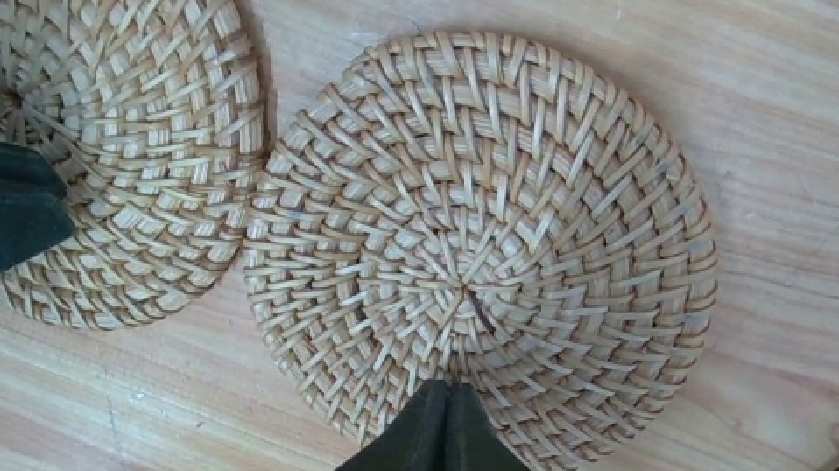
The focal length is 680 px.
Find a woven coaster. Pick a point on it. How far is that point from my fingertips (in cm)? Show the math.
Where the fingertips would meet: pixel (447, 400), depth ≈ 14.9 cm
Woven coaster: pixel (475, 217), depth ≈ 13.4 cm
Forward = object depth - fingertip depth = 13.4 - 14.9 = -1.5 cm
Right of the fingertips ≈ 0.6 cm
Down from the fingertips ≈ -3.8 cm
Distance = sqrt(forward^2 + right^2 + down^2) = sqrt((-1.5)^2 + 0.6^2 + (-3.8)^2) = 4.1 cm
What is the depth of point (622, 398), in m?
0.144
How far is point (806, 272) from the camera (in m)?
0.133
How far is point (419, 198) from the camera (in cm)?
13.5
